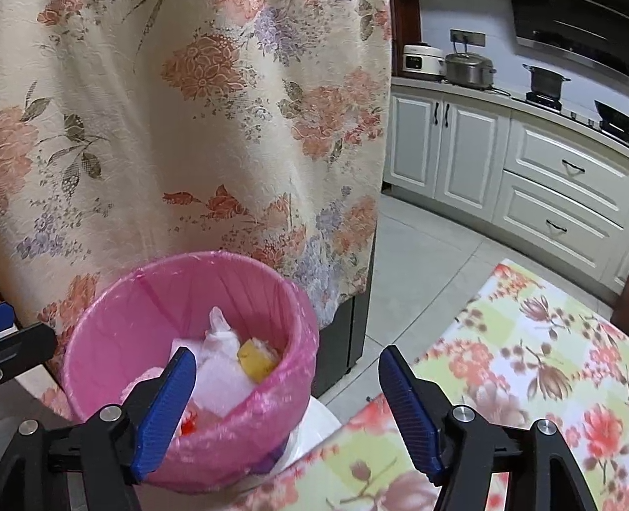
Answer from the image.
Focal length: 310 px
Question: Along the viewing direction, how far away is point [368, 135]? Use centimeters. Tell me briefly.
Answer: It's 49.6 centimeters away.

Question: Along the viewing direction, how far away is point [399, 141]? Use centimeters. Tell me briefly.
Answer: It's 172.3 centimeters away.

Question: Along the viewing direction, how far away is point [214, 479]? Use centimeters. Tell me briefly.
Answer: It's 18.7 centimeters away.

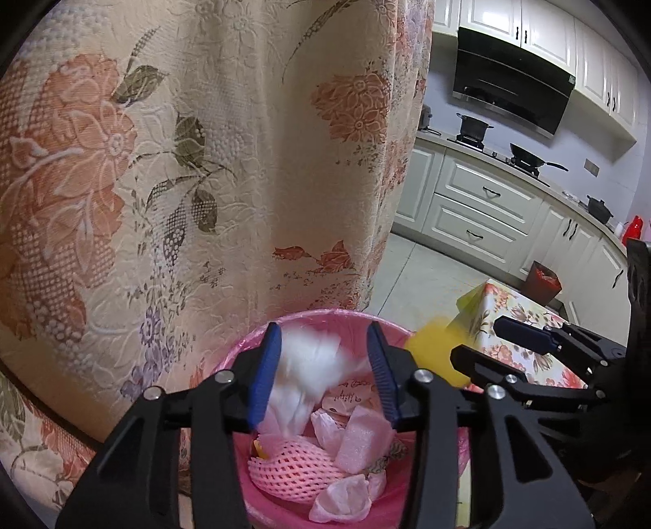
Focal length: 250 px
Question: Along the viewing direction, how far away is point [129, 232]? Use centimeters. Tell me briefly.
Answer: It's 7.8 centimeters away.

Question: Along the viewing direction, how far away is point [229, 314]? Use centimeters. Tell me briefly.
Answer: It's 19.8 centimeters away.

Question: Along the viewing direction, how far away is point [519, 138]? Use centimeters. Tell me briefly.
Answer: It's 132.4 centimeters away.

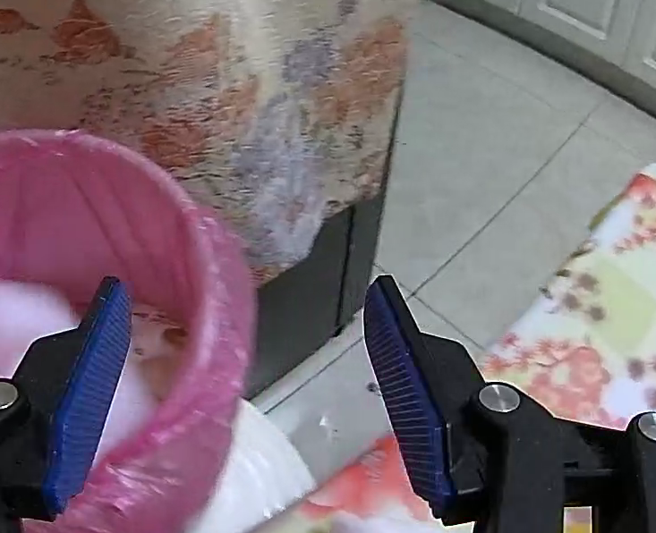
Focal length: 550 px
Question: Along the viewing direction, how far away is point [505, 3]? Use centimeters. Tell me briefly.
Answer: It's 157.0 centimeters away.

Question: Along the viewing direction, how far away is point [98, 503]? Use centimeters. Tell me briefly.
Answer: It's 16.1 centimeters away.

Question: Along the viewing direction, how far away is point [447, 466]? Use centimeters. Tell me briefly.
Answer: It's 7.6 centimeters away.

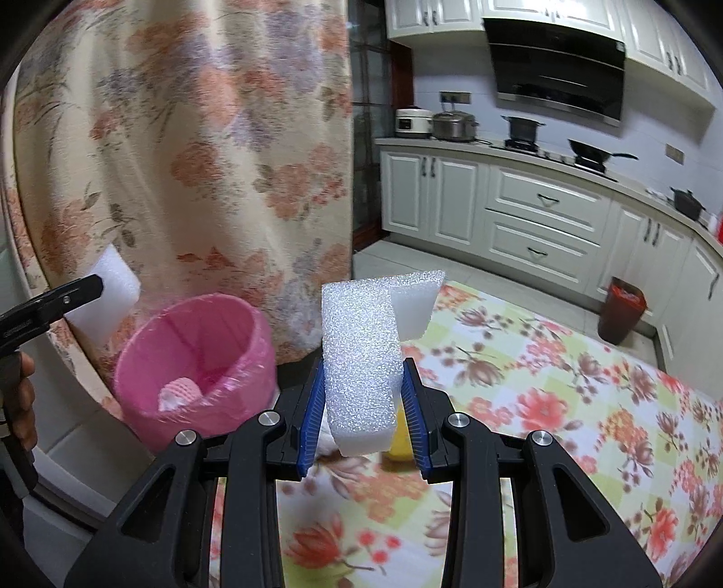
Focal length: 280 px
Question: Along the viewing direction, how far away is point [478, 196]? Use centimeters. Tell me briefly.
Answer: It's 146.0 centimeters away.

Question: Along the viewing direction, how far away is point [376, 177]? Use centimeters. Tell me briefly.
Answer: It's 205.7 centimeters away.

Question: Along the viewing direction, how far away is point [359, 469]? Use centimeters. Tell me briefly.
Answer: It's 25.2 centimeters away.

